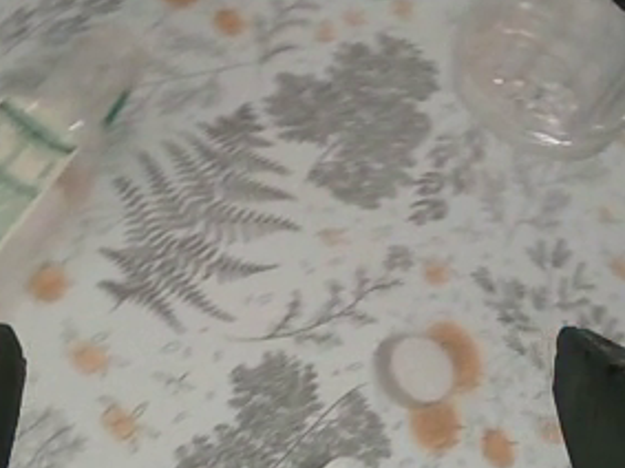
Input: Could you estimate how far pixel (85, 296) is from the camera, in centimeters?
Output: 42.3
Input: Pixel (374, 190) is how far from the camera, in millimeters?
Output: 527
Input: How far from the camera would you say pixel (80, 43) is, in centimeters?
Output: 50.1
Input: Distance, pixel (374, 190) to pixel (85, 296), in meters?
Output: 0.190
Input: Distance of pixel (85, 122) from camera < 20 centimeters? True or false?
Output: False
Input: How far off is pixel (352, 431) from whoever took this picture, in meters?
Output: 0.441
